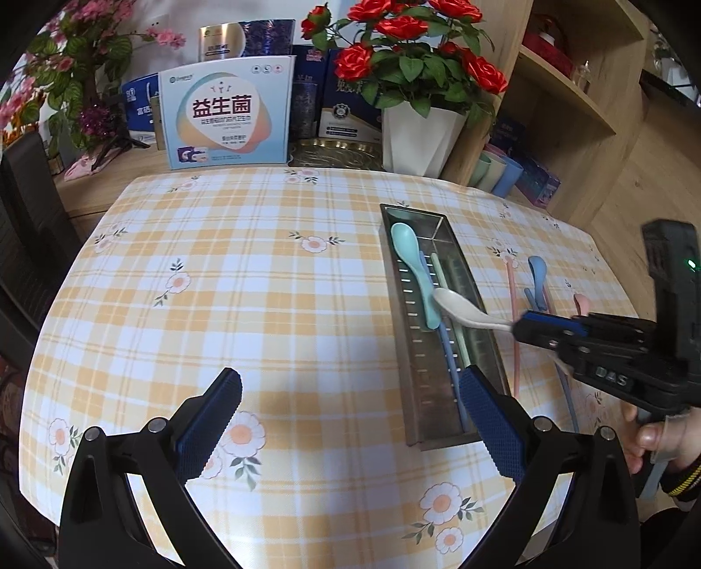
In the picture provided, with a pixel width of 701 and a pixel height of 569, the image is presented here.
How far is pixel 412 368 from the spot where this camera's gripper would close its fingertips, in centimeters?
8.6

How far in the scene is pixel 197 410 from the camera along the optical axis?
7.2 cm

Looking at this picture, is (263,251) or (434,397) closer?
(434,397)

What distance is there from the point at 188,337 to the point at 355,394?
163 mm

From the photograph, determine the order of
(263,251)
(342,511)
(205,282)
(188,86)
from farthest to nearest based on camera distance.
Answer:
(188,86) → (263,251) → (205,282) → (342,511)

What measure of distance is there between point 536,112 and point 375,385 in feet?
3.317

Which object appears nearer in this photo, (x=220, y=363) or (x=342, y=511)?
(x=342, y=511)

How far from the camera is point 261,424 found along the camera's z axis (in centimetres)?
18.7

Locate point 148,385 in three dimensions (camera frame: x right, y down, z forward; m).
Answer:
(-0.180, 0.085, 0.182)

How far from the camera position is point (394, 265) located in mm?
267

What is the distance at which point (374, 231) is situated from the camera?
1.197 feet

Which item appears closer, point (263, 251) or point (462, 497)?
point (462, 497)

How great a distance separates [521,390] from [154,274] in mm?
439

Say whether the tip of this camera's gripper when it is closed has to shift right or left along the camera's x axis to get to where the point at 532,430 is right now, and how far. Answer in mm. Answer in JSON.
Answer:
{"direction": "right", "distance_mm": 55}

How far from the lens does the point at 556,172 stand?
23.35 inches

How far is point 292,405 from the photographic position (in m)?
0.202

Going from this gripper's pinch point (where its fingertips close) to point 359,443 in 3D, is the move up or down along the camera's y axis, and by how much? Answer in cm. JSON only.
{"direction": "down", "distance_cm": 8.7}

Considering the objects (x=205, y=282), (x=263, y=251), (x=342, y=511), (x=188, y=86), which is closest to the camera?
(x=342, y=511)

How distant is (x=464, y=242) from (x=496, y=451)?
372 mm

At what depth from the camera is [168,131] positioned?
390 millimetres

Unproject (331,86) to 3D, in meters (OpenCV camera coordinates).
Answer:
(-0.043, -0.507, 0.528)

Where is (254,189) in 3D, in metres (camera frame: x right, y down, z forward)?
(-0.149, -0.162, 0.389)

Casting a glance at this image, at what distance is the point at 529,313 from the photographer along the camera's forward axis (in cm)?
18.4

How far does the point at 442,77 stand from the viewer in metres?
0.259

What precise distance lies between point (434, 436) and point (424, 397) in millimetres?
38

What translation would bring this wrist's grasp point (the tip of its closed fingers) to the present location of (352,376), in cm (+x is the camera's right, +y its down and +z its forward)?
(0.3, 4.0, 9.8)

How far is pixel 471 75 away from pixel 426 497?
19.88 inches
